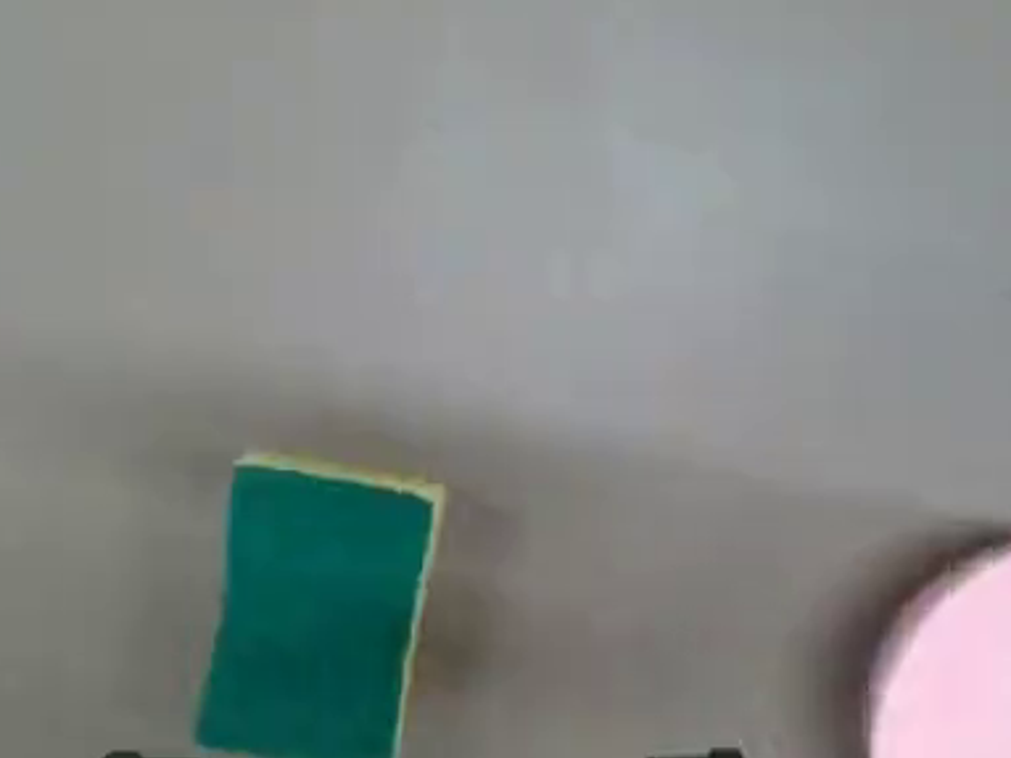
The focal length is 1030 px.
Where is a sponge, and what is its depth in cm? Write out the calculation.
Pixel: (331, 545)
Opposite edges: (225, 599), (414, 633)
Size in pixels = √((414 - 225)² + (633 - 599)²) = 192 px
Actual size ≈ 6.5 cm
Distance = focal length × actual size / size in pixels = 1030 × 6.5 / 192 = 34.9 cm
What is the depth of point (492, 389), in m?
0.36
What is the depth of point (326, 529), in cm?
34.1
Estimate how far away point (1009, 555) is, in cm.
31.7
